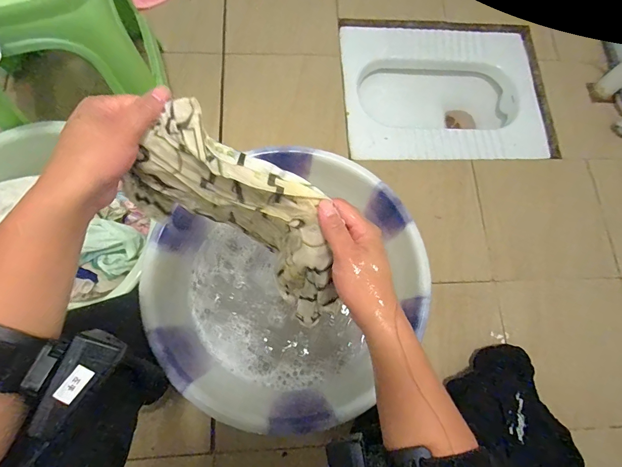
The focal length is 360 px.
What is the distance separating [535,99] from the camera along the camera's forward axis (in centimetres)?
87.9

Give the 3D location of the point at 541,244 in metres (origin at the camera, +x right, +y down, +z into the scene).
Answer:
(0.506, 0.025, 0.787)

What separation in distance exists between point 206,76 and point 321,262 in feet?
2.359

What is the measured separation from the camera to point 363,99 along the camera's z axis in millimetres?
1015

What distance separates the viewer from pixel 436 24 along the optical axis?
3.171ft

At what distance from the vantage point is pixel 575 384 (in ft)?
2.301

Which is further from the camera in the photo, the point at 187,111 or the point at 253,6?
the point at 253,6

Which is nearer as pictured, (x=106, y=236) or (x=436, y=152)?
(x=106, y=236)

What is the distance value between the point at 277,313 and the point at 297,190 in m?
0.434

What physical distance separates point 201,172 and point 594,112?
1.027m

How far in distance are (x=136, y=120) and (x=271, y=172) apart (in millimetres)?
107

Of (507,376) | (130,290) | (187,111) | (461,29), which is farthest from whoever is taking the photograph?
(461,29)

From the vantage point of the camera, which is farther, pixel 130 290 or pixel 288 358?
pixel 288 358

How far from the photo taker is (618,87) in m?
0.871

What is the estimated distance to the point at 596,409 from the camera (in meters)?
0.687

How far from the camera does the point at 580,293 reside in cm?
75.4

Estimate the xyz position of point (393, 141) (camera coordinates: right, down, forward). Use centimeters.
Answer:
(19.7, -22.1, 86.4)

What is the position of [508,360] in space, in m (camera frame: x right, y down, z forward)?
(0.370, 0.239, 0.675)

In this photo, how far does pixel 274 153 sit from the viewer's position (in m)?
0.658

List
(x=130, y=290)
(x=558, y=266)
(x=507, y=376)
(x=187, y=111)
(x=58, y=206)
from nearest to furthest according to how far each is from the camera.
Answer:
(x=58, y=206), (x=187, y=111), (x=130, y=290), (x=507, y=376), (x=558, y=266)

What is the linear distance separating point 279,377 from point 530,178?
72.8cm

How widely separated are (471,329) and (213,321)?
517mm

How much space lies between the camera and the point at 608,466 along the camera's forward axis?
0.650 meters
